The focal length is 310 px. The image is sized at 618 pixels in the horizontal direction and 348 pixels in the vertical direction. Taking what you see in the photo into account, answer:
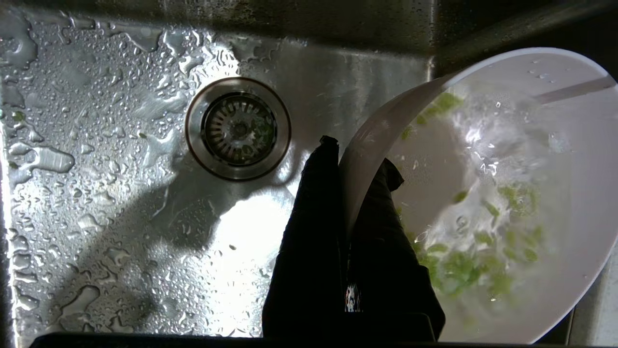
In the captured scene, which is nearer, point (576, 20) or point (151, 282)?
point (576, 20)

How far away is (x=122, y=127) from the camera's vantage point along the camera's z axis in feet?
1.070

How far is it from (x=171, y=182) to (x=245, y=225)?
0.097m

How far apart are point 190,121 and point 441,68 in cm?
29.0

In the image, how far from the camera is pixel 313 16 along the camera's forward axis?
0.999ft

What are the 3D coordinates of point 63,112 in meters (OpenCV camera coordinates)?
(-0.247, -0.066, 0.310)

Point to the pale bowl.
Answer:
(531,193)

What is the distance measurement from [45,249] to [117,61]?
0.691 ft

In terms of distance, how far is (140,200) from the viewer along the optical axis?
1.129 ft

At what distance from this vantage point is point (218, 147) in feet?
1.164

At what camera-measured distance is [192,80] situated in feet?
1.096

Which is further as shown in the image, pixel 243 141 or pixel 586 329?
pixel 243 141

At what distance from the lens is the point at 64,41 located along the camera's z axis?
0.981ft

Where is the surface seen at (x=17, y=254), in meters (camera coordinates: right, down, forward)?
(-0.306, 0.078, 0.325)

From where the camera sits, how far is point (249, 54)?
1.124 feet

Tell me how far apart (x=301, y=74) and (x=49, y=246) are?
32.7 cm

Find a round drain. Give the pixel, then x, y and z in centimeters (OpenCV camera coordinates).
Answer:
(237, 127), at (-8.3, -5.7, 35.6)

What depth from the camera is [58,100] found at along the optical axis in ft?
1.009
